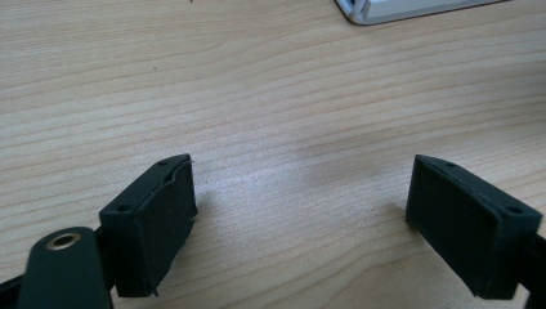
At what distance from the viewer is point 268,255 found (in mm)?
96

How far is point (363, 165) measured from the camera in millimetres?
112

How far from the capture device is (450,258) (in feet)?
0.237

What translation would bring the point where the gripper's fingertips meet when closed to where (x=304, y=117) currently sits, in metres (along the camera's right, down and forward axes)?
(0.004, -0.024, 0.010)

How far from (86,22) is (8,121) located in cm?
6.8

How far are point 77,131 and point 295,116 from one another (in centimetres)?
9.4

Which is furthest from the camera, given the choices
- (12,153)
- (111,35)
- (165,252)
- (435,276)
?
(111,35)

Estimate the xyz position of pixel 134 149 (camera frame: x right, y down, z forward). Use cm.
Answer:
(-5.7, -0.2, 11.5)

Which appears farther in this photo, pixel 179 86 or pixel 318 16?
pixel 318 16

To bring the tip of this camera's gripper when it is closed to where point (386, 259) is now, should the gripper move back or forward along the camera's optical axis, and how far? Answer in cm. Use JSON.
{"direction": "back", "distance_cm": 1.8}

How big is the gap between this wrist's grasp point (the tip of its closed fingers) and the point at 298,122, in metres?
0.023

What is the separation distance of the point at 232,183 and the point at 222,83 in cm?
5.2

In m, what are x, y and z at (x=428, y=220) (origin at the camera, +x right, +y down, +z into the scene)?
(0.045, 0.019, 0.080)

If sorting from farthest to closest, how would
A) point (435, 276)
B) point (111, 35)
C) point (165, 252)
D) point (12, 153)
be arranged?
1. point (111, 35)
2. point (12, 153)
3. point (435, 276)
4. point (165, 252)

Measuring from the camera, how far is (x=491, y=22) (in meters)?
0.154

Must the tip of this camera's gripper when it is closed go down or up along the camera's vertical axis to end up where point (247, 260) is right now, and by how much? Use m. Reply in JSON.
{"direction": "down", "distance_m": 0.029}

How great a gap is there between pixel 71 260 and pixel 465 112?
14.9 centimetres

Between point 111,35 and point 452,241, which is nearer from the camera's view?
point 452,241

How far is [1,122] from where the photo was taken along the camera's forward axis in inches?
4.81

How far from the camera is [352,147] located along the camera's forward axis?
11.6cm

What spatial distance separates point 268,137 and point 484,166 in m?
0.089

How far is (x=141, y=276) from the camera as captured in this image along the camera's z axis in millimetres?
63

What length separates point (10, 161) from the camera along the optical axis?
0.113m

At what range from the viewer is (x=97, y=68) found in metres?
0.137

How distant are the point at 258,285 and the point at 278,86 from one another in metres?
0.085

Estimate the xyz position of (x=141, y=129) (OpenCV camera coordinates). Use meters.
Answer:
(-0.057, -0.011, 0.120)

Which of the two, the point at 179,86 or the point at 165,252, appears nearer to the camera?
the point at 165,252
